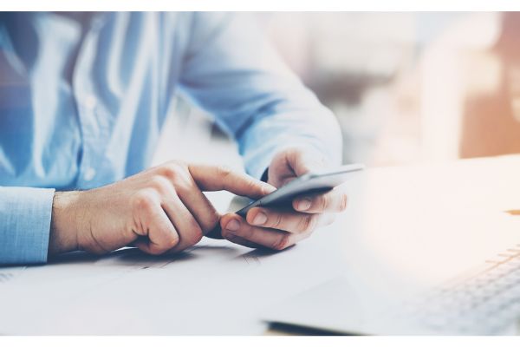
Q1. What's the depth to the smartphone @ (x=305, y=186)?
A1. 25.8 inches

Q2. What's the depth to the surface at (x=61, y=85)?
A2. 36.6 inches

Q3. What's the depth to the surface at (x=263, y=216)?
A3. 27.6 inches

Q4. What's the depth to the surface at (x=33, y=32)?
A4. 36.7 inches

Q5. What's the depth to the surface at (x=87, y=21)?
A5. 37.5 inches

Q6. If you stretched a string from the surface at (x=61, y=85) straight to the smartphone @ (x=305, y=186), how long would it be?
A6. 15.9 inches

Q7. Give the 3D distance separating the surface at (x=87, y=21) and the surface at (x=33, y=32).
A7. 2.6 inches

